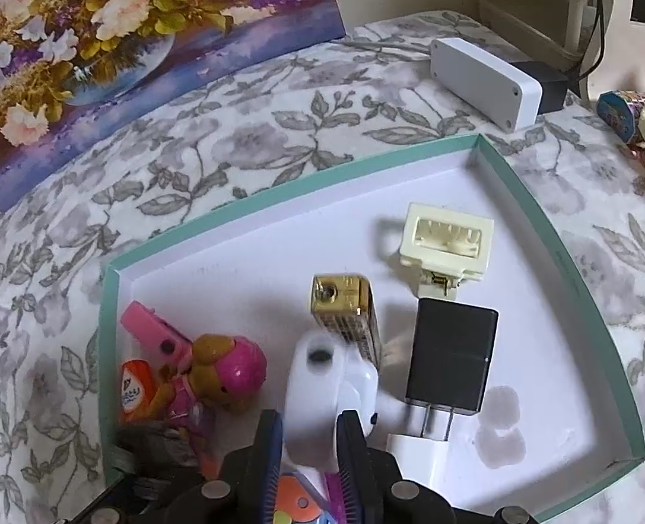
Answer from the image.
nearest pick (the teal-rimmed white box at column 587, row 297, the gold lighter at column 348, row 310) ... The gold lighter.
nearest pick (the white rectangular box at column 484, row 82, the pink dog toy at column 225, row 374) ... The pink dog toy.
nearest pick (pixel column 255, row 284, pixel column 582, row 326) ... Pixel column 582, row 326.
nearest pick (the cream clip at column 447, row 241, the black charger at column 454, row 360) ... The black charger.
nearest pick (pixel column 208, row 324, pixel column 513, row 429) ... Pixel column 513, row 429.
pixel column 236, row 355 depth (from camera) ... 17.6 cm.
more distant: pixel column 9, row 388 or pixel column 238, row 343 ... Pixel column 9, row 388.
